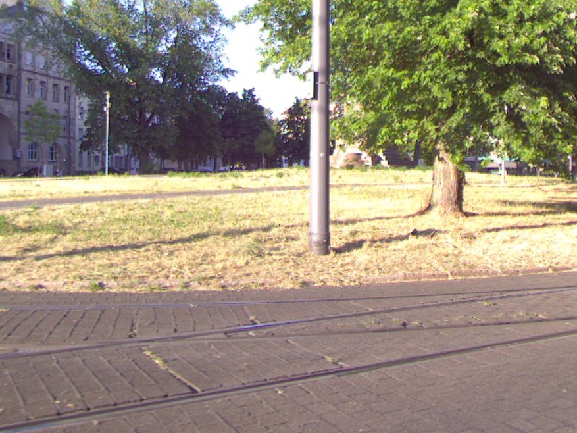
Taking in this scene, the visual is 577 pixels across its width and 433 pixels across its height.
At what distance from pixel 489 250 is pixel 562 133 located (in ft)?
15.8

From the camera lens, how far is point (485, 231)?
11.5 m

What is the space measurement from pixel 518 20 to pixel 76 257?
7.63 meters

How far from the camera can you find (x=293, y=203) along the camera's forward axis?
15.5 m

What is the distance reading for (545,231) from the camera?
38.4 ft

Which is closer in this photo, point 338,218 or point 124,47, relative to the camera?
point 338,218

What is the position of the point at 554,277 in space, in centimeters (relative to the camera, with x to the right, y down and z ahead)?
(352, 76, 881)

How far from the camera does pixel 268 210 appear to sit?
548 inches

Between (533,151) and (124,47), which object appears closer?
(533,151)

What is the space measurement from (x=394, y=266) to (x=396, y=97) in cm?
552

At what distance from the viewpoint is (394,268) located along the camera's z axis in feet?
28.5

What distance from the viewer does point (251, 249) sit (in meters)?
9.12

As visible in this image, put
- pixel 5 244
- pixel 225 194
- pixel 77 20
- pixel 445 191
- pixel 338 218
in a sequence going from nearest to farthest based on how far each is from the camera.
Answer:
pixel 5 244, pixel 338 218, pixel 445 191, pixel 225 194, pixel 77 20

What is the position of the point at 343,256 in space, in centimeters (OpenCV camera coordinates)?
(76, 53, 910)

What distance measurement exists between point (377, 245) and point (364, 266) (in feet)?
4.42

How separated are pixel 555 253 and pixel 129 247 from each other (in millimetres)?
6378

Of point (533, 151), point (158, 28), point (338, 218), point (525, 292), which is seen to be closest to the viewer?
point (525, 292)

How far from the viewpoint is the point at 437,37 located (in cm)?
1001

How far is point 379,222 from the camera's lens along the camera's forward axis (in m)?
12.2

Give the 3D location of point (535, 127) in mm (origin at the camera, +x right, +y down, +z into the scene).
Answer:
(4610, -1619, 12219)

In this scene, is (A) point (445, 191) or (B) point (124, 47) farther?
(B) point (124, 47)

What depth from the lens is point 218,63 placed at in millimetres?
65384

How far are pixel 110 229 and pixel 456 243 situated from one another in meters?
5.70
